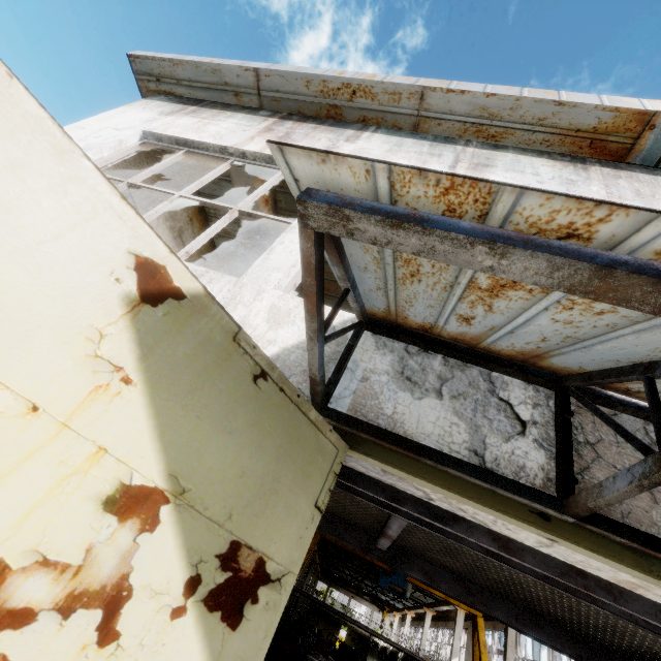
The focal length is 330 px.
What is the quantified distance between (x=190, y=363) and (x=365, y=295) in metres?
1.17

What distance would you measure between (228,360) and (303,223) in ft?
2.29

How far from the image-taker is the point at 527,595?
304cm

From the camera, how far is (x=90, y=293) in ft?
3.58

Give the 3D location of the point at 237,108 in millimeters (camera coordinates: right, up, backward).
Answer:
(-1822, 4318, -6441)

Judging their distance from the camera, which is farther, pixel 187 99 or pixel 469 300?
pixel 187 99

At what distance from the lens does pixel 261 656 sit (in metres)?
1.39

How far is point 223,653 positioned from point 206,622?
0.16 meters

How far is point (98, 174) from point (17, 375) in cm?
71

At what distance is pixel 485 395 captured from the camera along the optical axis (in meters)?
2.29

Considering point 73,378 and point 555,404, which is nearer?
point 73,378

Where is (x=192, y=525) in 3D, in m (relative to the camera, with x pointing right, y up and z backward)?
(-0.52, -0.73, -1.24)

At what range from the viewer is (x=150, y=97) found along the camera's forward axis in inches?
271

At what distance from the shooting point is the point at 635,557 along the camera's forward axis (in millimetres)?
1667

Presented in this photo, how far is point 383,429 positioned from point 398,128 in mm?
5760

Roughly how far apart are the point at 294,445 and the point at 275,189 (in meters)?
7.28

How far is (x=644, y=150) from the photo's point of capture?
15.9ft

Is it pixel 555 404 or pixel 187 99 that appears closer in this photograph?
pixel 555 404

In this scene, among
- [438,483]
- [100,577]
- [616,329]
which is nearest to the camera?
[100,577]

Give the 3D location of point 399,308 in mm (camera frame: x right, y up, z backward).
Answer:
(439, 142, -2113)

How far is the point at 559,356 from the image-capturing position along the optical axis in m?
1.90

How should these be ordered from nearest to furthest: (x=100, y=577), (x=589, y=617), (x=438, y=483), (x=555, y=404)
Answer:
(x=100, y=577) → (x=438, y=483) → (x=555, y=404) → (x=589, y=617)

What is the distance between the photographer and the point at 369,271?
165 cm
